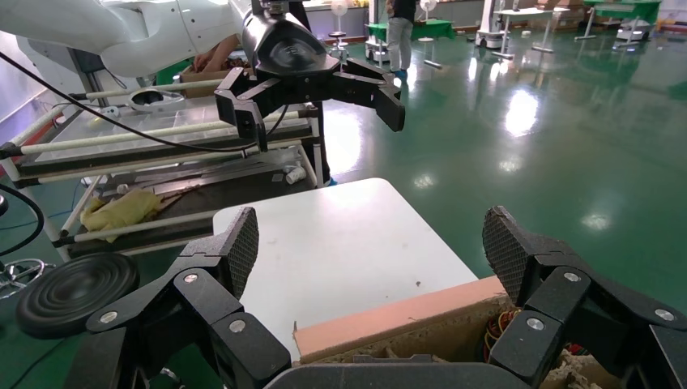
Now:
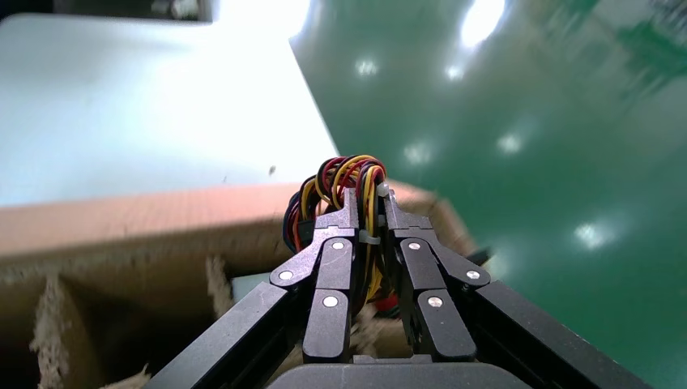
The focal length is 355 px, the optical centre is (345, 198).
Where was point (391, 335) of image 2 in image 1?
[589, 363]
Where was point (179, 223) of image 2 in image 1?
[437, 311]
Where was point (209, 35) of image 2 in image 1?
[338, 193]
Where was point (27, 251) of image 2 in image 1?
[377, 334]
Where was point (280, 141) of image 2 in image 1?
[416, 259]
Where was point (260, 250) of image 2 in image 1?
[480, 323]
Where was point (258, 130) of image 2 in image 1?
[397, 254]
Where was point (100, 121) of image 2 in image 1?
[291, 269]
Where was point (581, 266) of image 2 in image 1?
out of view
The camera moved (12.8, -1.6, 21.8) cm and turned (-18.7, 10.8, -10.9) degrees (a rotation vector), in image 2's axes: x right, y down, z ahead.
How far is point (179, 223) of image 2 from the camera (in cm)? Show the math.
Match in image 1: (437, 311)
Lens distortion: small
Without the rotation = (437, 311) rotated by (18.7, -10.8, 10.9) degrees = (355, 198)
Shift in x = 355 - 179 = 176 px
Pixels from centre = 355 - 345 = 10 px
Depth = (focal length * move right - pixels from centre * move ahead) / shift = (355 * 12.8 - 10 * 21.8) / 176 = (4544 - 218) / 176 = 4326 / 176 = 24.6 cm
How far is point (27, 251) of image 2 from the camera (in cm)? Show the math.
Match in image 1: (377, 334)
Lens distortion: small
Without the rotation = (377, 334) rotated by (18.7, -10.8, 10.9) degrees = (296, 210)
Shift in x = 296 - 27 = 269 px
Pixels from centre = 296 - 345 = -49 px
Depth = (focal length * move right - pixels from centre * move ahead) / shift = (355 * 12.8 - (-49) * 21.8) / 269 = (4544 - (-1068.2)) / 269 = 5612.2 / 269 = 20.9 cm
